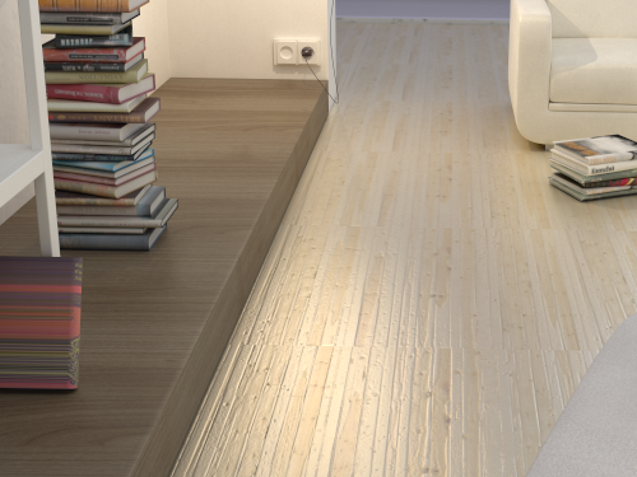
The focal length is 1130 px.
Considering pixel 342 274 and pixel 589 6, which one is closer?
pixel 342 274

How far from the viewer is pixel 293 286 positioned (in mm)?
3236

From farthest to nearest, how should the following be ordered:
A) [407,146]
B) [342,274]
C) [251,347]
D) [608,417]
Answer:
[407,146] → [342,274] → [251,347] → [608,417]

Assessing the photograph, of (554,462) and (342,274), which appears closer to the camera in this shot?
(554,462)

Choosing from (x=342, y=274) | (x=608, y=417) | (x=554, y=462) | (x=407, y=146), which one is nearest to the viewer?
(x=554, y=462)

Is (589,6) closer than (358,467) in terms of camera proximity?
No

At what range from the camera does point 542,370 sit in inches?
106

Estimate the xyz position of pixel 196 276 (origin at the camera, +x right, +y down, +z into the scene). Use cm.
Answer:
(-30, 9, 289)

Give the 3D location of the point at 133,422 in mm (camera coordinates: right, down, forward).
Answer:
(-345, 346, 2207)

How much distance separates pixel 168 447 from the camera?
2.31m

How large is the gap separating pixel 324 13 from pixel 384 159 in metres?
0.90

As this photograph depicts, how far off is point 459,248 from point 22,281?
1.55 meters

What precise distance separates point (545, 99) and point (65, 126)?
7.00 ft

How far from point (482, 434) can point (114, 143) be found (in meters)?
1.23

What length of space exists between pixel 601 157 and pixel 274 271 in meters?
1.28

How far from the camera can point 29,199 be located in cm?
351

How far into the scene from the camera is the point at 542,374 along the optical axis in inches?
106

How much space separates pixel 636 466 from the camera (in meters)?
1.22

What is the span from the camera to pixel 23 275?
2.32 m

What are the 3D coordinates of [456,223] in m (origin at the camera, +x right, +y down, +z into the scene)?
(0.46, -0.05, 3.71)

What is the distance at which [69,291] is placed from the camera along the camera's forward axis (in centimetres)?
231

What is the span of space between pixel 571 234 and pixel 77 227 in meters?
1.53

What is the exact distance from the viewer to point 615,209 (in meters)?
3.81
